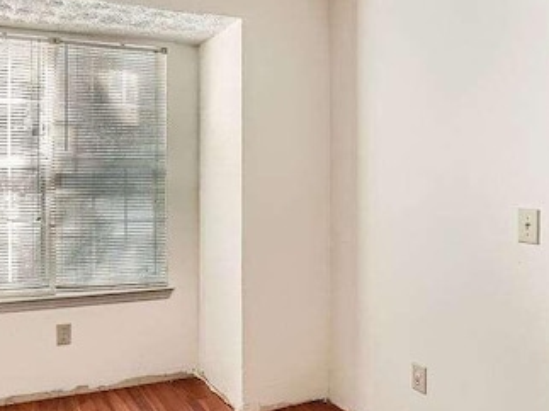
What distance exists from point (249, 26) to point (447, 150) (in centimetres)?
119

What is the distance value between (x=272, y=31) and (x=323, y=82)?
417 mm

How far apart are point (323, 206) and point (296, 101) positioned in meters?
0.62

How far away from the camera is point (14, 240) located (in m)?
2.69

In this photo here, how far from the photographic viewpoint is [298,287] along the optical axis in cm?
285

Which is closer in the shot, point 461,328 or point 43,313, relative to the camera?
point 461,328

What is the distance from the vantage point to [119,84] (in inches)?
115

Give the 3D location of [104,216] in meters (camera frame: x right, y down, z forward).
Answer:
(-1.05, 0.07, 2.95)

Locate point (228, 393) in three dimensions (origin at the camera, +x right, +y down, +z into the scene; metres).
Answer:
(-0.28, 1.06, 2.87)

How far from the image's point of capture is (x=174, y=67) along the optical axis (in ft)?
10.1

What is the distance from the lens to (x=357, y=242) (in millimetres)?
2763

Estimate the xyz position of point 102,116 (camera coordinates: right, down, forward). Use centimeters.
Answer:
(-105, -54, 289)

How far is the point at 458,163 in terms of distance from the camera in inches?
86.8

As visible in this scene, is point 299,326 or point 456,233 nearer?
point 456,233

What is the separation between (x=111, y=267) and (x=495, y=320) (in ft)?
6.71

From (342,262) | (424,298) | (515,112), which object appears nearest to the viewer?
(515,112)

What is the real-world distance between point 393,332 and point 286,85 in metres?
1.38

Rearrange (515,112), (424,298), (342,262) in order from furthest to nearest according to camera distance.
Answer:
(342,262) → (424,298) → (515,112)

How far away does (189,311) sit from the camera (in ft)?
10.6

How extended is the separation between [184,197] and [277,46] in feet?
3.65

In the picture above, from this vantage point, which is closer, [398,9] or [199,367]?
[398,9]

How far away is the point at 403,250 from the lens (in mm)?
2477

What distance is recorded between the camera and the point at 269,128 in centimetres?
272
